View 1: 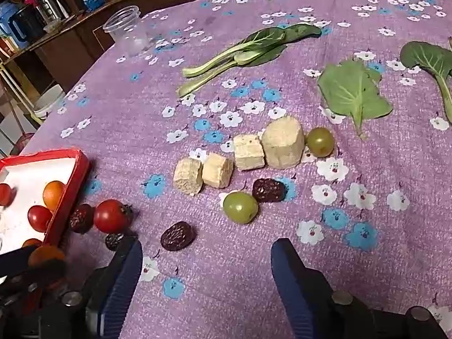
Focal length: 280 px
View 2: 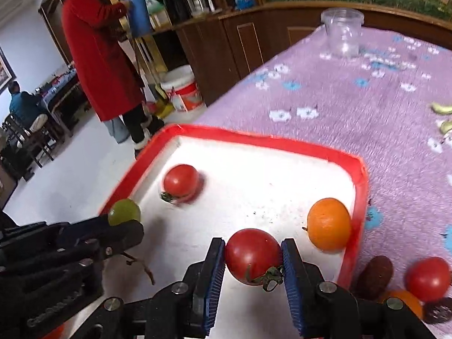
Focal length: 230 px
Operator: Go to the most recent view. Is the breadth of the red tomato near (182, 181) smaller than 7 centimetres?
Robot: yes
